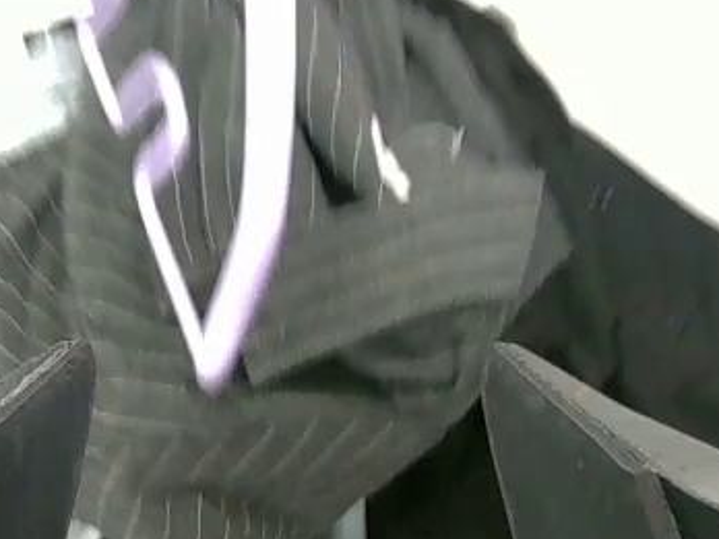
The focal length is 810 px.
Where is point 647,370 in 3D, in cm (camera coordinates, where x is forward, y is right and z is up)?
(50.2, 17.3, -6.1)

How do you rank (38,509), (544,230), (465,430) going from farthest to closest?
(544,230), (465,430), (38,509)

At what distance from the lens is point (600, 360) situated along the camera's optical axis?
505mm

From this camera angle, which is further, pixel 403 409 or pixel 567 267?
pixel 567 267

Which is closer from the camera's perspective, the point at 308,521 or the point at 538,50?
the point at 308,521

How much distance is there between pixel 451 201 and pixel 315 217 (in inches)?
1.84

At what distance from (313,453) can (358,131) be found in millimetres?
123

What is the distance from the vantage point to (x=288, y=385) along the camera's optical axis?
28.2cm

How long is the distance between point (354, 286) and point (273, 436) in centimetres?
5.9

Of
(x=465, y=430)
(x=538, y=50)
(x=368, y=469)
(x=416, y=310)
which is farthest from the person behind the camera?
(x=538, y=50)

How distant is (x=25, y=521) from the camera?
11.1 cm

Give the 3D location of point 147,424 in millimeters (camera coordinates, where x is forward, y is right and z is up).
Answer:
(254, -68, -49)

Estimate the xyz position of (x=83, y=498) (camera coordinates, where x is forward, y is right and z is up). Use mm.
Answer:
(254, -89, -74)

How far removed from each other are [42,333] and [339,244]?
0.346 feet

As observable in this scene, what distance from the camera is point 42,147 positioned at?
0.985 feet

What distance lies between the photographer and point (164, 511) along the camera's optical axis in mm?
261

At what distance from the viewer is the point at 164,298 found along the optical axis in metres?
0.277

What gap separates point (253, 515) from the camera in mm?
289

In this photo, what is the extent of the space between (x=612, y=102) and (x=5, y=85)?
0.430m

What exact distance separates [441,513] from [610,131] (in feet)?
1.199

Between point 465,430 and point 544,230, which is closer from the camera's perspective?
point 465,430

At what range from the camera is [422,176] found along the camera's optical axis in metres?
0.315

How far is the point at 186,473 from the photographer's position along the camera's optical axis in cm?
26.3
